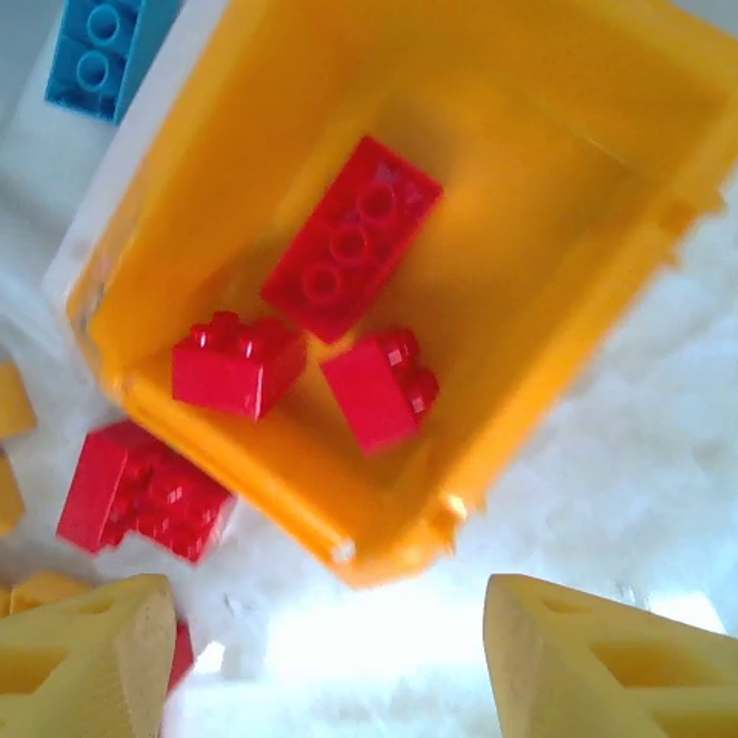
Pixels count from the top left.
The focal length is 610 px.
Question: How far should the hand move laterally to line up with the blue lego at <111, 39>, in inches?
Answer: 2.9 inches left

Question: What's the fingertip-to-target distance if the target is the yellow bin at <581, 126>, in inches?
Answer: 7.0 inches

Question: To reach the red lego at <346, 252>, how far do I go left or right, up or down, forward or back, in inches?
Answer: 0.3 inches right / 0.8 inches up / 5.2 inches forward

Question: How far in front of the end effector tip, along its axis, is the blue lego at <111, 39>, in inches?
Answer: 6.8 inches

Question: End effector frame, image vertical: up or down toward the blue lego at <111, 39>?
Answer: up

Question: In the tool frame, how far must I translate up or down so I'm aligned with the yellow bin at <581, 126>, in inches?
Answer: 2.4 inches up

